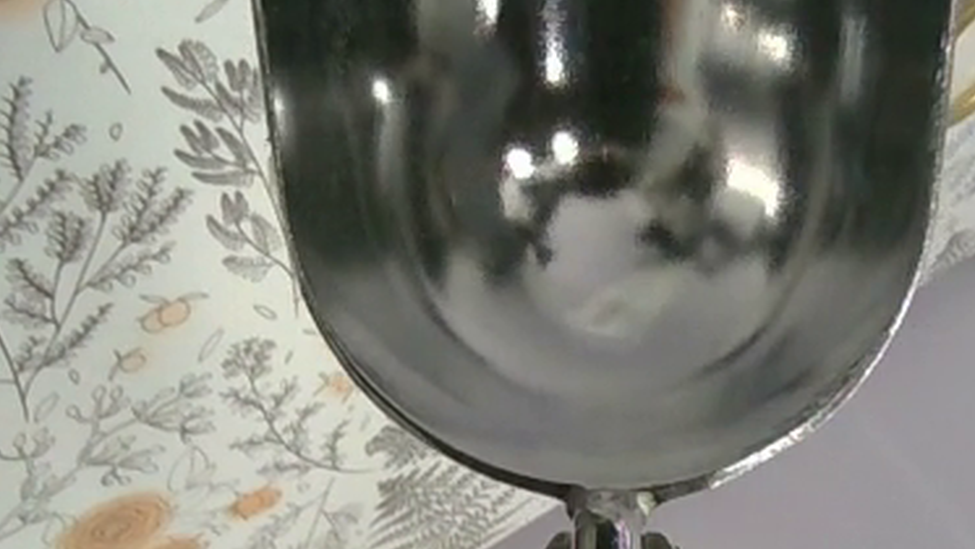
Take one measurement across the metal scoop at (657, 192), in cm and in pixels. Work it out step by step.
Actual size: about 7.7 cm
Endpoints: (283, 192), (931, 192)
Size in pixels = 931 - 283 = 648 px
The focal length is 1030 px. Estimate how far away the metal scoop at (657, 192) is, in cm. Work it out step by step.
Depth = focal length * actual size / size in pixels = 1030 * 7.7 / 648 = 12.2 cm
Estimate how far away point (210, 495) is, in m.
0.373
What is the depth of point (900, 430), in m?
0.712
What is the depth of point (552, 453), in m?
0.120
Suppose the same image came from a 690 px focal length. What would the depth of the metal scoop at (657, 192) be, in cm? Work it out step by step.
Depth = focal length * actual size / size in pixels = 690 * 7.7 / 648 = 8.2 cm
